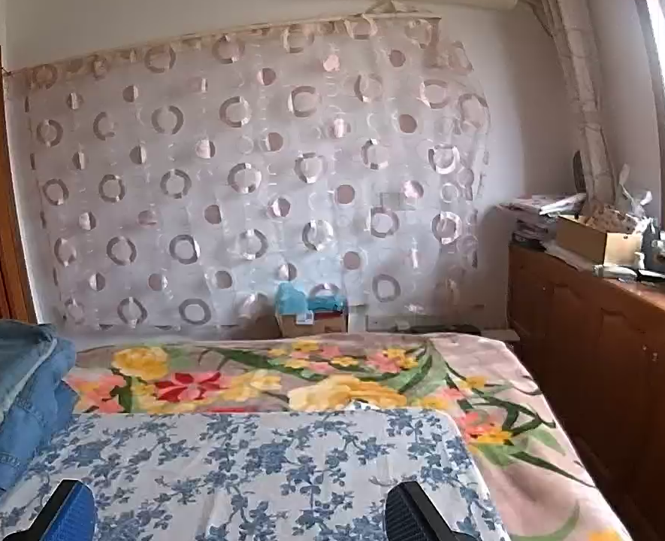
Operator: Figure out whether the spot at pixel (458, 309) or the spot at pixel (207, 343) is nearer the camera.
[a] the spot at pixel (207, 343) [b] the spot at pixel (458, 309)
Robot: a
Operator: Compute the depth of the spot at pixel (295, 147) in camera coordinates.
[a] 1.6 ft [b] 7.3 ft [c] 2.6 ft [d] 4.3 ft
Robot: b
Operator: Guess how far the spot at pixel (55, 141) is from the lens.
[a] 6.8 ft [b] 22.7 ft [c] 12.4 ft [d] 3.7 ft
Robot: a
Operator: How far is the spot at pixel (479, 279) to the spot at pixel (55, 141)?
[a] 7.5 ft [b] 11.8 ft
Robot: a
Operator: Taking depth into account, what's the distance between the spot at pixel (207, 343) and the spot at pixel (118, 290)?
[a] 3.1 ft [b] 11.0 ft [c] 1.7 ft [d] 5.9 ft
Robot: a
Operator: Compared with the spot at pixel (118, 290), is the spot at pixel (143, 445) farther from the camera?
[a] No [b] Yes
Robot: a
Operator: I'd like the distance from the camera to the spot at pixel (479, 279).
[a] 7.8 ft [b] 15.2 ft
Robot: a
